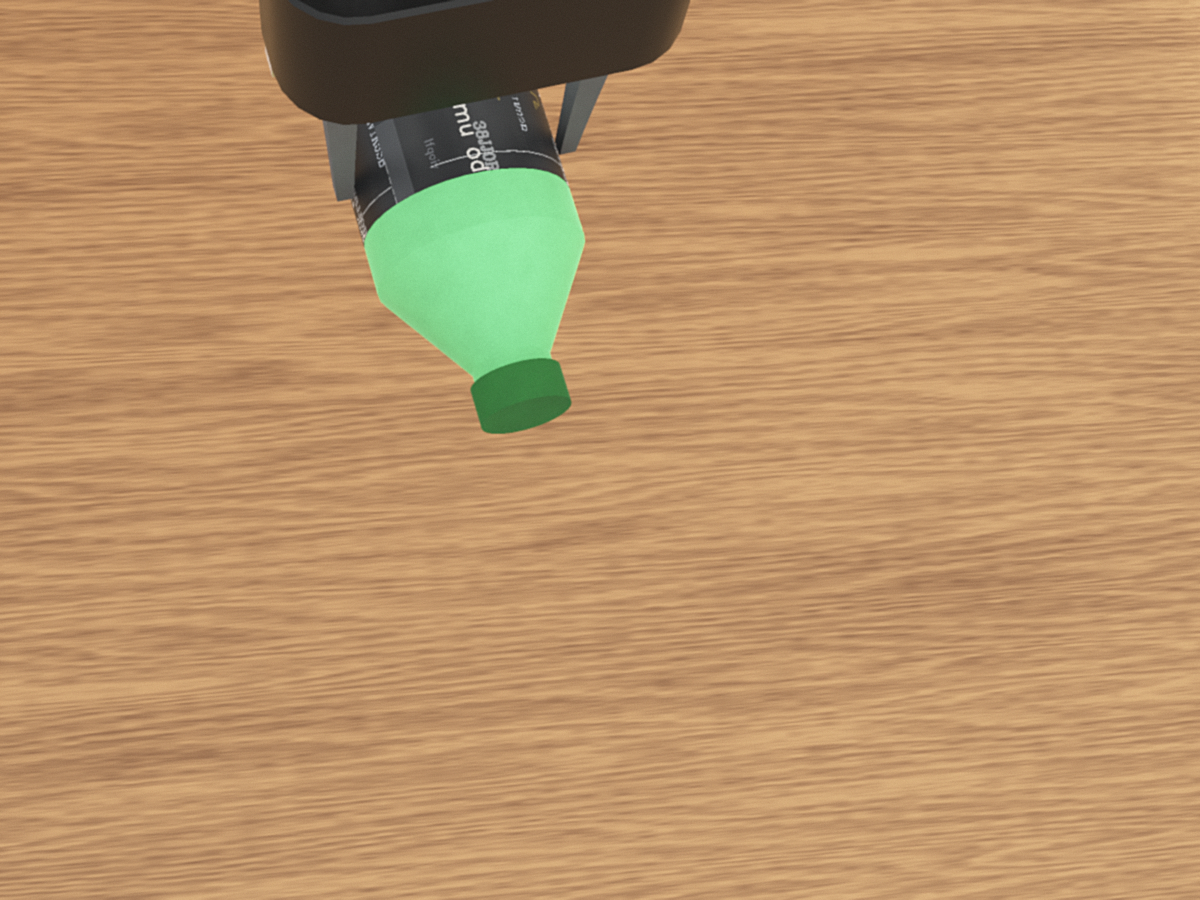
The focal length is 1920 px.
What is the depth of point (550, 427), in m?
1.47
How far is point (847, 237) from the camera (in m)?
1.55
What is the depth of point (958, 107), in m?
1.61
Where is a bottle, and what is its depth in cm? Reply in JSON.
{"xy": [475, 245], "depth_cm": 59.5}
